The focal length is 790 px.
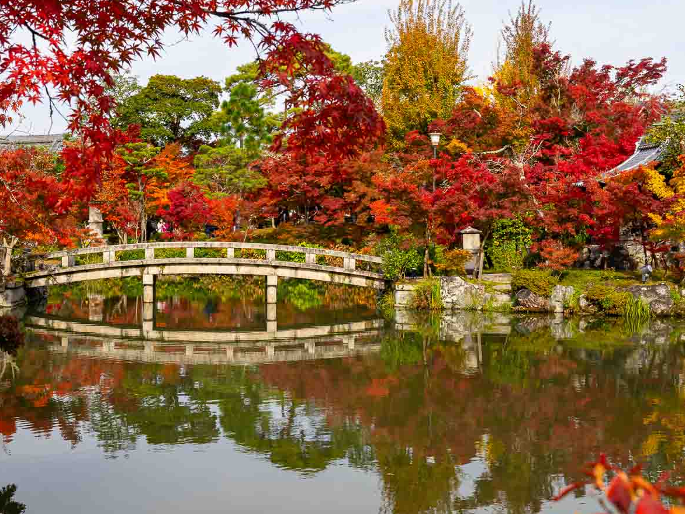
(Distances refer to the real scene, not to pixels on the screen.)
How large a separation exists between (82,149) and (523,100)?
24.0 meters

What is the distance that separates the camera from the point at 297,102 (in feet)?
15.5

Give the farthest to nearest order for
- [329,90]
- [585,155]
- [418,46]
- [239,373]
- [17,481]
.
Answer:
[418,46], [585,155], [239,373], [17,481], [329,90]

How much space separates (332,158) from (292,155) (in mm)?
21739

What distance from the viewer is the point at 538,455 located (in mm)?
7299

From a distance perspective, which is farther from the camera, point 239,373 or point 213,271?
point 213,271

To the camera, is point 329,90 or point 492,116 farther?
point 492,116

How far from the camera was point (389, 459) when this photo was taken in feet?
23.8

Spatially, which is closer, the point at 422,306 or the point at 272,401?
the point at 272,401

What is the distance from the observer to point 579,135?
25.1 m

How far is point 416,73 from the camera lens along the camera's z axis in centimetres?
2892

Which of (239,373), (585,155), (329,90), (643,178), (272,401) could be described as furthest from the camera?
(585,155)

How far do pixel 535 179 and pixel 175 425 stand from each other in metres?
16.0

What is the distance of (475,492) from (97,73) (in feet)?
13.9

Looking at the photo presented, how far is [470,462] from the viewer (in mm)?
7121

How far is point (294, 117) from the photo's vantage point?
4.91 metres

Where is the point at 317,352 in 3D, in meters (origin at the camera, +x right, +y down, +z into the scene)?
(-0.44, 1.67, 13.66)

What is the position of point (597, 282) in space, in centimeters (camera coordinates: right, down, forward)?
(604, 60, 1887)

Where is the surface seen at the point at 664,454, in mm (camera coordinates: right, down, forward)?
(2936, 1800, 7242)

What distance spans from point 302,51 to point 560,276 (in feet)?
52.5

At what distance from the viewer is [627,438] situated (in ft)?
25.5

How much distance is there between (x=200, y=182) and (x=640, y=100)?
1750 centimetres

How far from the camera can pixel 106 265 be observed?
2025 centimetres
